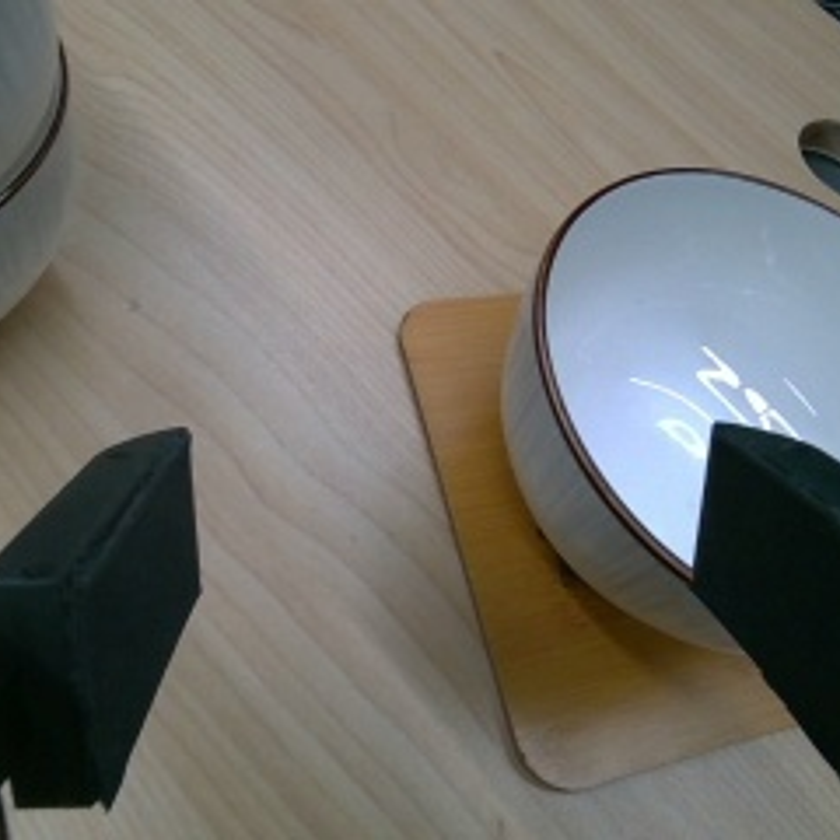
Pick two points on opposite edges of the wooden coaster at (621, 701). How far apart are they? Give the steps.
True span ≈ 12.4 cm
Edges: (407, 360), (670, 761)
Apparent span = √((670 - 407)² + (761 - 360)²) = 480 px
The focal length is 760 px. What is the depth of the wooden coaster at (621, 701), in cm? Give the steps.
Distance from the camera = focal length × true span / apparent span = 760 × 12.4 / 480 = 19.6 cm
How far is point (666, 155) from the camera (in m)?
0.294
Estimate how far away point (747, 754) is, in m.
0.191
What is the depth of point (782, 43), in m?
0.348
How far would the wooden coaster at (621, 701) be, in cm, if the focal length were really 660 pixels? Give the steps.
Distance from the camera = focal length × true span / apparent span = 660 × 12.4 / 480 = 17.1 cm
